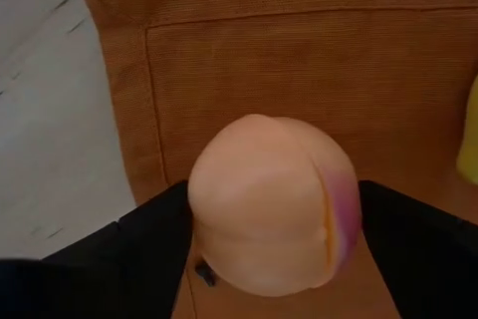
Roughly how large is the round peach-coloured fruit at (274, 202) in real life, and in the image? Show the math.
Physical size ≈ 5.1 cm
Edge pixels: (261, 116), (288, 293)
Size in pixels = √((288 - 261)² + (293 - 116)²) = 179 px
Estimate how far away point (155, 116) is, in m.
0.111
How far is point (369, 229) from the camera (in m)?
0.097
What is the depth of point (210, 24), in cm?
10.2
